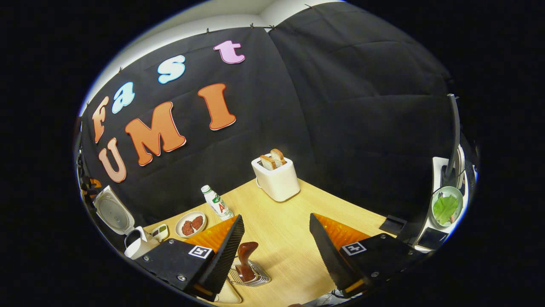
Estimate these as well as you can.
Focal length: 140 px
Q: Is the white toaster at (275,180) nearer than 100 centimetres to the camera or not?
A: yes
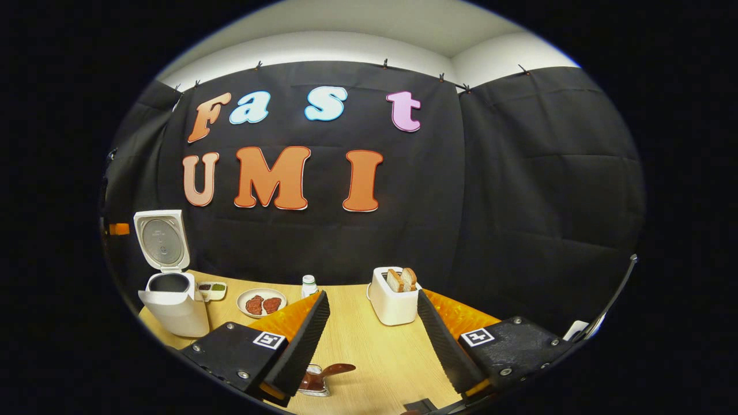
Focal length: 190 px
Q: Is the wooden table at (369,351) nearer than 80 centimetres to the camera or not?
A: yes
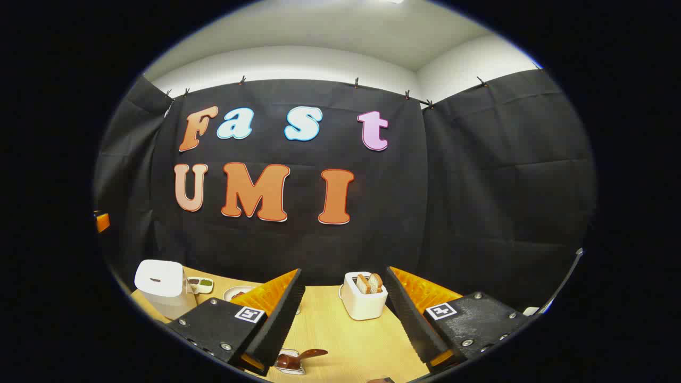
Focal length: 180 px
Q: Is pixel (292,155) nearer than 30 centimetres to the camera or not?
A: no
